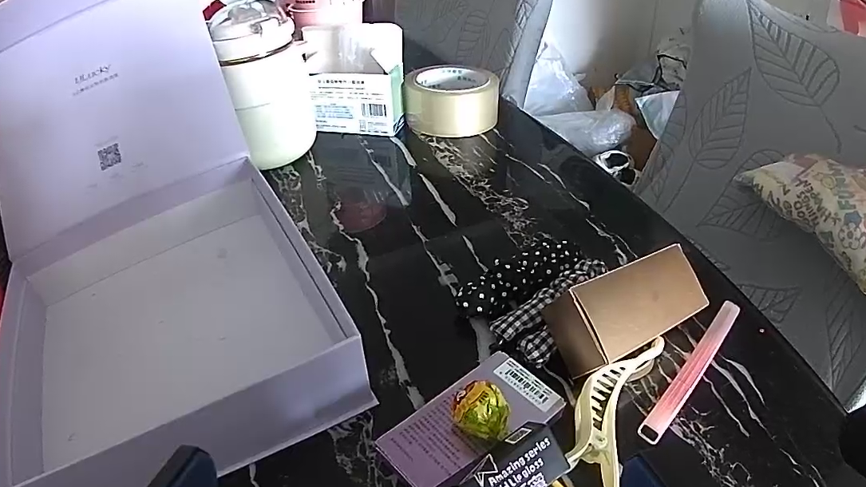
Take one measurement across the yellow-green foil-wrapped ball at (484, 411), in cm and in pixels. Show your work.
Real size ≈ 2.6 cm
Opposite edges: (464, 433), (503, 393)
Size in the image = sqrt((503 - 464)^2 + (433 - 393)^2) = 56 px
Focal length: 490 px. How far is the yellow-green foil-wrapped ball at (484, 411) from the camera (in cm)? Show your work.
Depth = focal length * real size / size in the image = 490 * 2.6 / 56 = 22.8 cm
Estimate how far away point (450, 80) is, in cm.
51.6
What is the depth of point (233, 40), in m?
0.356
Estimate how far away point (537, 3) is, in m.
0.507
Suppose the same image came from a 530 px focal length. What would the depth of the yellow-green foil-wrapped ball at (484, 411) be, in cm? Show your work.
Depth = focal length * real size / size in the image = 530 * 2.6 / 56 = 24.6 cm
